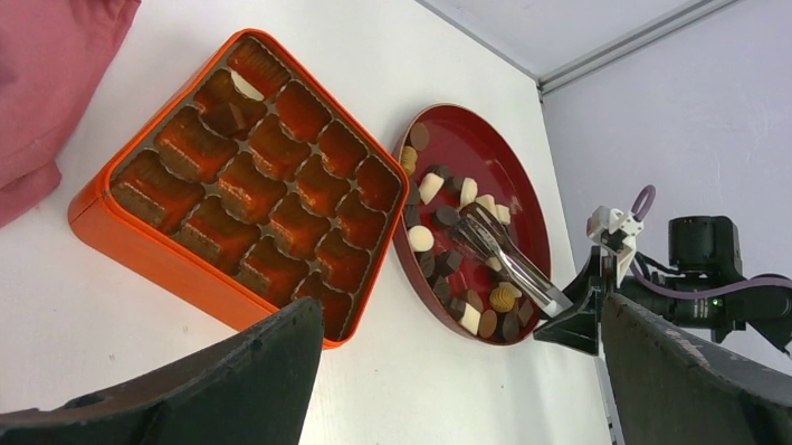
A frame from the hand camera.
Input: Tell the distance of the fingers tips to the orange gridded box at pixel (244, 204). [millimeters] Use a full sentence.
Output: Measured from the fingertips, the orange gridded box at pixel (244, 204) is 244 mm away.
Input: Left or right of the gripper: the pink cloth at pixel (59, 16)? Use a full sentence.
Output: In this image, the pink cloth at pixel (59, 16) sits on the gripper's left.
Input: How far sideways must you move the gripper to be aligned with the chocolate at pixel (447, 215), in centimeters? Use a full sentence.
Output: The left/right gap between the gripper fingers and the chocolate at pixel (447, 215) measures 1.9 cm left.
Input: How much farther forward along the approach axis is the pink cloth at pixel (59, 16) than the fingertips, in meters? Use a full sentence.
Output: Along where the gripper points, the separation between its tips and the pink cloth at pixel (59, 16) is 0.190 m.
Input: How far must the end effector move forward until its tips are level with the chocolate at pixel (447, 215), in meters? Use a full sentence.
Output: The approach-axis offset between the TCP and the chocolate at pixel (447, 215) is 0.291 m.
